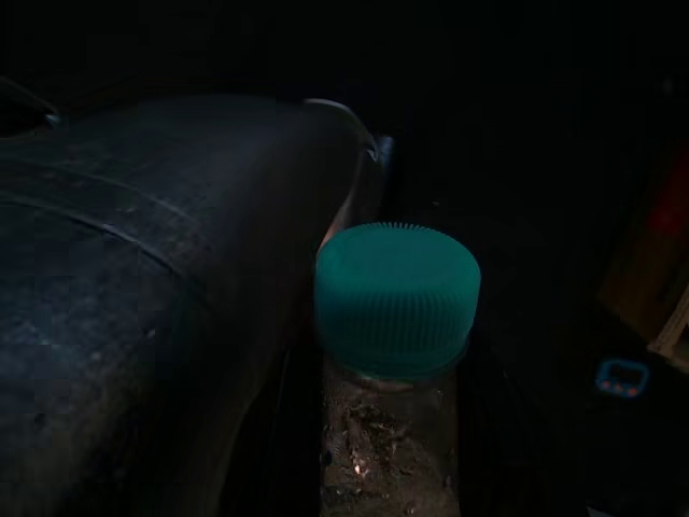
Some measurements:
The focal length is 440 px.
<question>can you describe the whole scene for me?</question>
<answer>it's a very dark scene with a ridged cap on top of a clear, grimy-looking container near the middle. a big, dark rounded surface with a dull sheen fills the left side. the right side is mostly black, with a few dim shapes near the edge.</answer>
<question>What's the z-distance of the spot at (393,432) from the camera?</question>
<answer>About 7.7 cm.</answer>
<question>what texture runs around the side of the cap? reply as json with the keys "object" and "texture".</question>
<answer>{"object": "cap", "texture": "fine vertical ridges"}</answer>
<question>How far away from the viewer does the green cap at (397,295) sit?</question>
<answer>6.8 cm or so.</answer>
<question>How far is the green cap at (397,295) from the spot at (393,432)?</question>
<answer>Somewhere around 2.7 cm.</answer>
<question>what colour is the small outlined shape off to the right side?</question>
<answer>it's blue.</answer>
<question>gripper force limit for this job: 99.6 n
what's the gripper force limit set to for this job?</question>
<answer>the gripper force limit is 99.6 n.</answer>
